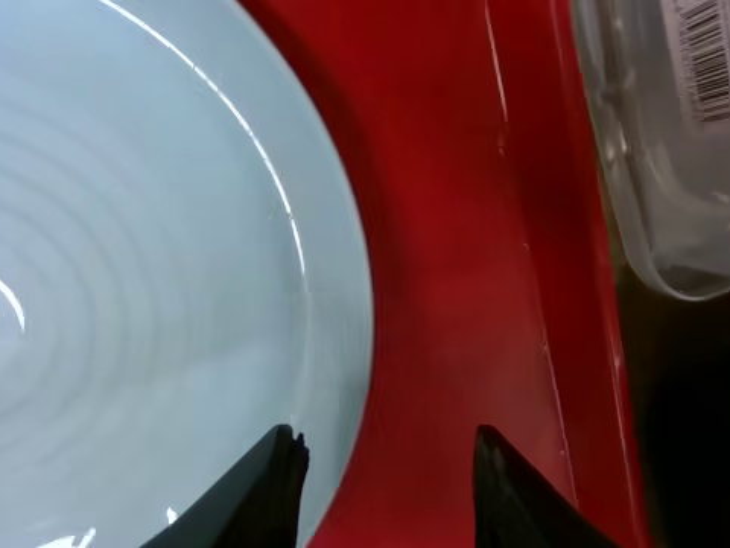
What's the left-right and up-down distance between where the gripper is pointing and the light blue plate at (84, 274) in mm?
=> 70 left and 22 up
